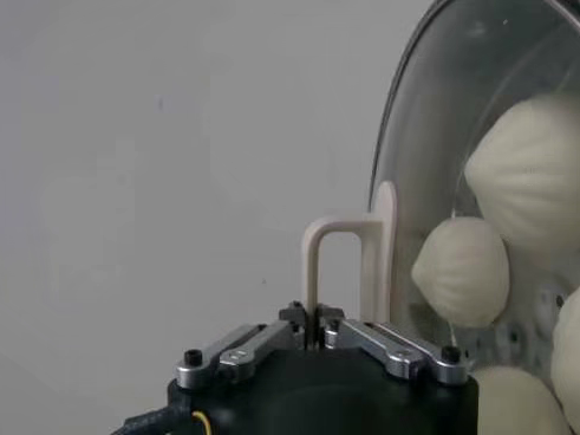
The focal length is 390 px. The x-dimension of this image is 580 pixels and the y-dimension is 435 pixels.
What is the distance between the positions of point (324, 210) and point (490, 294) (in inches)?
10.62

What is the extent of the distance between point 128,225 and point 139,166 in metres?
0.077

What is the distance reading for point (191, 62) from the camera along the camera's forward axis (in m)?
0.478

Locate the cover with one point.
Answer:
(428, 131)

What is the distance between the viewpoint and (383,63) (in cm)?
48.0

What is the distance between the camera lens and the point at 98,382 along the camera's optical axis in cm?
51.8

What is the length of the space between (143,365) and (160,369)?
0.074 feet

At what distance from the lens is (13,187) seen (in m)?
0.490

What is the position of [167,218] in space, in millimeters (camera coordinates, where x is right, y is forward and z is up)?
(-158, 497, -1)

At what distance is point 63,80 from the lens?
1.569 feet

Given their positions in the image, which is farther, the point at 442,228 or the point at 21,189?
the point at 21,189

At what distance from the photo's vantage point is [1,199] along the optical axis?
491mm

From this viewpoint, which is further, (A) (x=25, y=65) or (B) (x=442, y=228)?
(A) (x=25, y=65)

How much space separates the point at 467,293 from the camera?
25.2cm

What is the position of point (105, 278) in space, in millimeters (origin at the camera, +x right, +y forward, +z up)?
(-241, 504, -79)

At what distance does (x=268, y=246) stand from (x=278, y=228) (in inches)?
1.03

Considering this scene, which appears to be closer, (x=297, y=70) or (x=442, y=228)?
(x=442, y=228)

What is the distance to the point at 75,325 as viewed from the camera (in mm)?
509
